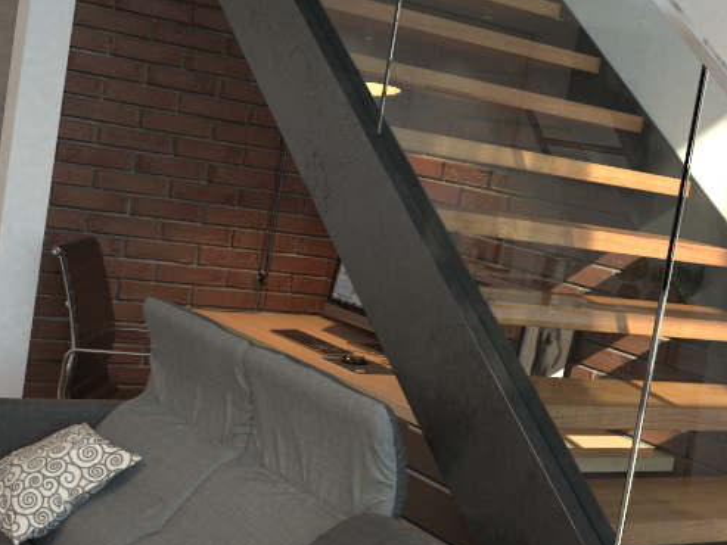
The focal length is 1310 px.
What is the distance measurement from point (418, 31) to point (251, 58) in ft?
2.46

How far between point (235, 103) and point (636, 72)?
304 cm

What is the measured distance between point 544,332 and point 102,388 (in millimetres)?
2755

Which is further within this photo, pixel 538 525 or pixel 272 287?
pixel 272 287

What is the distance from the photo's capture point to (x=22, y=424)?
3.70m

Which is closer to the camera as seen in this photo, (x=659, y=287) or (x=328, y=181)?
(x=659, y=287)

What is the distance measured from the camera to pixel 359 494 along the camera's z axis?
2.84 meters

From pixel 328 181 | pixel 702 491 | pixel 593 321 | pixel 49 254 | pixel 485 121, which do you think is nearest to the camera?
pixel 702 491

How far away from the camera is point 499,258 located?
2747 mm

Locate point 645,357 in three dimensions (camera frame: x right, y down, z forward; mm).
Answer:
(515, 155, 2353)

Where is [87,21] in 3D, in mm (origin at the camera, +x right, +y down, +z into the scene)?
(-995, -915, 4944)

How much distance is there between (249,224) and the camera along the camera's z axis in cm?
542

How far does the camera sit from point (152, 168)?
5165mm

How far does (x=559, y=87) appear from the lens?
2626mm

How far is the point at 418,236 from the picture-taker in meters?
2.93

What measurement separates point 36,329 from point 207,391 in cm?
172

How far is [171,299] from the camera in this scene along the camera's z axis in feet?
17.4

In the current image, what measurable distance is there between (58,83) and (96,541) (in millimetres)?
2188

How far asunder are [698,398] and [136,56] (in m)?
3.32

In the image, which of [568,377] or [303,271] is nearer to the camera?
[568,377]

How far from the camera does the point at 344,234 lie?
126 inches

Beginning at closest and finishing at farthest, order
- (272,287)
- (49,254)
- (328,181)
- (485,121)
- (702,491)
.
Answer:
(702,491) → (485,121) → (328,181) → (49,254) → (272,287)

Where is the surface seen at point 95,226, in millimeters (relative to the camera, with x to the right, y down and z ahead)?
(-1002, -173, 5087)
